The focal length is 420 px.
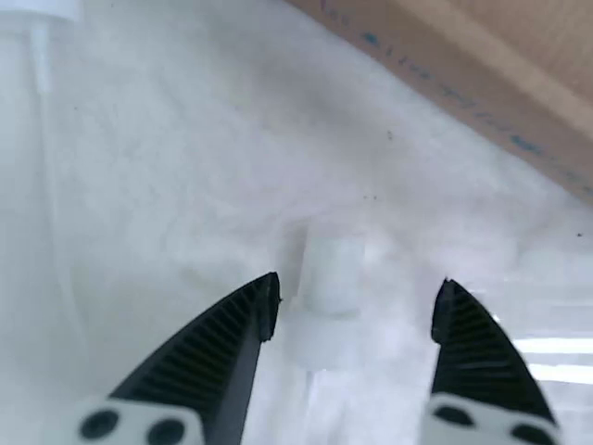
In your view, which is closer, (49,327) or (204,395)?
(204,395)

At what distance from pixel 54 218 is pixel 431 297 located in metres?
0.14

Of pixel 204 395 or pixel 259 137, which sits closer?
pixel 204 395

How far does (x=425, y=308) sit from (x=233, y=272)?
7.5 centimetres

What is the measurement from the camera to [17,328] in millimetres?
166

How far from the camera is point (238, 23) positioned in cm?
14.3

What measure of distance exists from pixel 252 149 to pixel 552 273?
0.12 metres

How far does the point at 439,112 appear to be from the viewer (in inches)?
5.75

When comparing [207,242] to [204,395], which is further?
[207,242]

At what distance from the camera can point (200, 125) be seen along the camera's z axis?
152 millimetres

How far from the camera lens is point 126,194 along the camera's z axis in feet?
0.52

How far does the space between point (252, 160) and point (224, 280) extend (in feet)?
0.16

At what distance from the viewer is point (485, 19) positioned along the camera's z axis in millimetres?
131

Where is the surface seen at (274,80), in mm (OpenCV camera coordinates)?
(-6, -49, 147)

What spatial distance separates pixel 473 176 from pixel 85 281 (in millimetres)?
149

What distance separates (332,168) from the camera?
0.502 feet

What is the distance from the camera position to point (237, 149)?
15.3cm

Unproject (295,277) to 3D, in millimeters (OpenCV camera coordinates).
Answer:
(1, 23, 163)

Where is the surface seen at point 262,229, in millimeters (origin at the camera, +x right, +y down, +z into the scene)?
(-11, 4, 159)

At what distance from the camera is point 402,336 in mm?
164

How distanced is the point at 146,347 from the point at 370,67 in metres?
0.14
